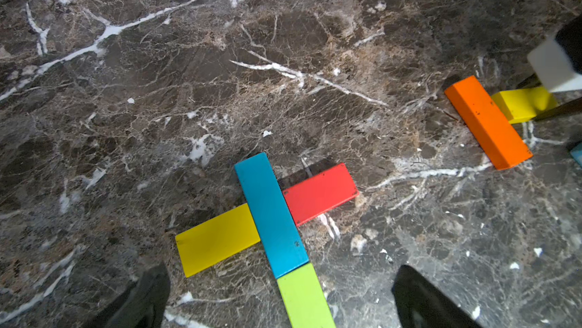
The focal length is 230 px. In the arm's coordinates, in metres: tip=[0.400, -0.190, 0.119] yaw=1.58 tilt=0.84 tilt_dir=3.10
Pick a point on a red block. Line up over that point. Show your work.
Red block: at (327, 190)
Going straight down, the gripper lands at: (270, 259)
Error right in the picture ≈ 0.047 m
Error up in the picture ≈ 0.050 m
Picture right, in the arm's axes = (cos(yaw), sin(yaw)) = (cos(1.58), sin(1.58)) = (-0.009, 1.000)
Picture up, in the arm's axes = (-sin(yaw), cos(yaw)) = (-1.000, -0.009)
Move = error right * picture right + error up * picture up = 0.047 * (-0.009, 1.000) + 0.050 * (-1.000, -0.009) = (-0.050, 0.047) m
New position = tip + move = (0.400, -0.190) + (-0.050, 0.047) = (0.350, -0.143) m
Length of the move = sqrt((-0.050)^2 + 0.047^2) = 0.069 m
Already lined up (within 0.02 m)? 0.069 >= 0.02, so no
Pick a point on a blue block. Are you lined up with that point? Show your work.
Blue block: at (274, 222)
Going straight down, the gripper lands at: (270, 259)
Error right in the picture ≈ 0.002 m
Error up in the picture ≈ 0.025 m
Picture right, in the arm's axes = (cos(yaw), sin(yaw)) = (cos(1.58), sin(1.58)) = (-0.009, 1.000)
Picture up, in the arm's axes = (-sin(yaw), cos(yaw)) = (-1.000, -0.009)
Move = error right * picture right + error up * picture up = 0.002 * (-0.009, 1.000) + 0.025 * (-1.000, -0.009) = (-0.025, 0.002) m
New position = tip + move = (0.400, -0.190) + (-0.025, 0.002) = (0.375, -0.188) m
Length of the move = sqrt((-0.025)^2 + 0.002^2) = 0.025 m
Lined up (within 0.02 m)? 0.025 >= 0.02, so no
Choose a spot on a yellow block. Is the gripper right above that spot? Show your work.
Yellow block: at (226, 234)
Going straight down, the gripper lands at: (270, 259)
Error right in the picture ≈ -0.035 m
Error up in the picture ≈ 0.016 m
Picture right, in the arm's axes = (cos(yaw), sin(yaw)) = (cos(1.58), sin(1.58)) = (-0.009, 1.000)
Picture up, in the arm's axes = (-sin(yaw), cos(yaw)) = (-1.000, -0.009)
Move = error right * picture right + error up * picture up = -0.035 * (-0.009, 1.000) + 0.016 * (-1.000, -0.009) = (-0.016, -0.035) m
New position = tip + move = (0.400, -0.190) + (-0.016, -0.035) = (0.384, -0.225) m
Length of the move = sqrt((-0.016)^2 + (-0.035)^2) = 0.038 m
Lined up (within 0.02 m)? 0.038 >= 0.02, so no
